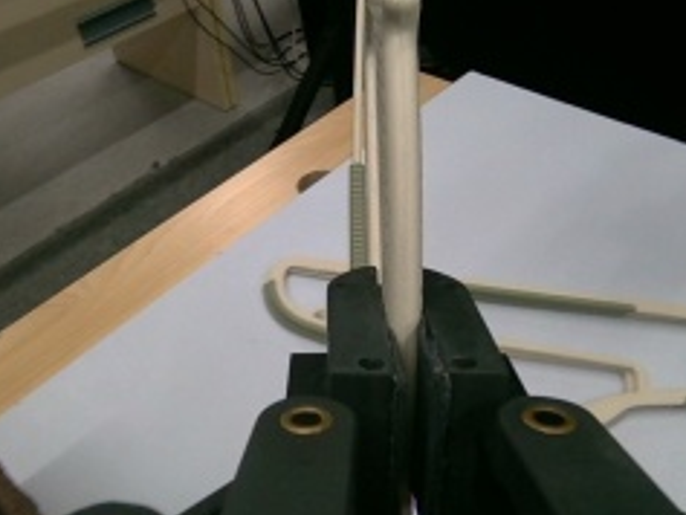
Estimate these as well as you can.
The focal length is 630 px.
From the viewpoint of this photo, point column 183, row 409 is 43.5 cm away.
The scene depth at point column 519, row 99 is 70.0 cm.
The 3D distance between point column 250, row 111 and point column 183, row 409 comes to 150.8 cm.
Point column 250, row 111 sits 183.8 cm from the camera.
The estimated depth of point column 548, row 449 from the camera is 6.7 cm.
The camera sees point column 452, row 351 at a depth of 8.3 cm.
